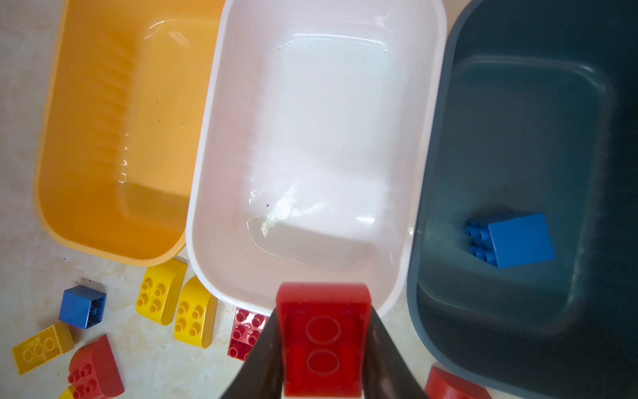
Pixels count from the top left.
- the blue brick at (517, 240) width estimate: 3.3 cm
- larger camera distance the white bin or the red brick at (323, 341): the white bin
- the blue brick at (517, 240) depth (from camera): 16.4 cm
